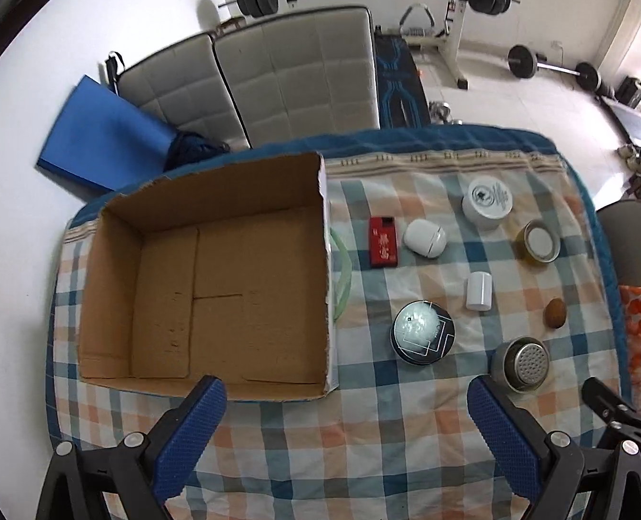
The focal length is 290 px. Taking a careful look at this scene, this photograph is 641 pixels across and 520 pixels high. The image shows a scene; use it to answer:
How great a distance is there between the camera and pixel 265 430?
314 mm

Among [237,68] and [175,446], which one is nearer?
[175,446]

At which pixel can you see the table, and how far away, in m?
(296, 467), 0.292 m

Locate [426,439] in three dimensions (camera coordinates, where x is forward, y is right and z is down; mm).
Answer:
(282, 124, 211)

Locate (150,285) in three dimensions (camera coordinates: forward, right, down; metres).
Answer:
(0.414, -0.275, 0.033)

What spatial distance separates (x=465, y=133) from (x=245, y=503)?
64.3 cm

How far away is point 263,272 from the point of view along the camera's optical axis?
0.389 metres

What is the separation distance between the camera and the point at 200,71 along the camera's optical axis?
2.259 ft

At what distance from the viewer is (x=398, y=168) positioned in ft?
1.349

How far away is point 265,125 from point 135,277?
593mm

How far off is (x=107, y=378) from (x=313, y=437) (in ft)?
0.989

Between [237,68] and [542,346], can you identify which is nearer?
[542,346]

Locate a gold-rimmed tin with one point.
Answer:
(540, 241)

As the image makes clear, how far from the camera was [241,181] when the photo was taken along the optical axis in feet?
1.177

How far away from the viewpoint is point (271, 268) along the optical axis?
0.390 metres

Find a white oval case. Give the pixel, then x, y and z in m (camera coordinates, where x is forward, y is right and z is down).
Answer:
(424, 238), at (0.360, 0.132, -0.030)

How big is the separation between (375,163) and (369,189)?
0.154 feet

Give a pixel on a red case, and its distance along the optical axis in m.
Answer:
(383,248), 0.374 m

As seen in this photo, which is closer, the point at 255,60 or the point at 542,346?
the point at 542,346

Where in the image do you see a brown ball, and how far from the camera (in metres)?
(555,312), 0.295 metres

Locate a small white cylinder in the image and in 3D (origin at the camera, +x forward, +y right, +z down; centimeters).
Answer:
[479, 290], at (32.5, 19.8, 3.5)

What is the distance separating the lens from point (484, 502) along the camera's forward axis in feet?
0.757

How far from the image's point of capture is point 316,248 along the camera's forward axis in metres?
0.389
